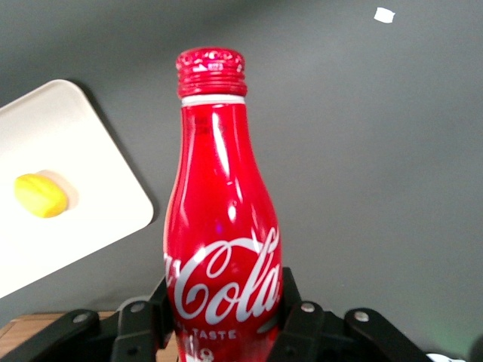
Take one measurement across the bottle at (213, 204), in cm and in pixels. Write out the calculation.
True span ≈ 4.2 cm
Endpoints: (169, 206), (272, 203)
Apparent span = sqrt((272 - 169)^2 + (206 - 203)^2) = 103 px
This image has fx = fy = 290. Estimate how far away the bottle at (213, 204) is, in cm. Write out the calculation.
Depth = focal length * true span / apparent span = 290 * 4.2 / 103 = 11.8 cm
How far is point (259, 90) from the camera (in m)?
0.47
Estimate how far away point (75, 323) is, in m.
0.10
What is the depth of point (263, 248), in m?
0.11
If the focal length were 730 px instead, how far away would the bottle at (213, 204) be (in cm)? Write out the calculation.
Depth = focal length * true span / apparent span = 730 * 4.2 / 103 = 29.8 cm
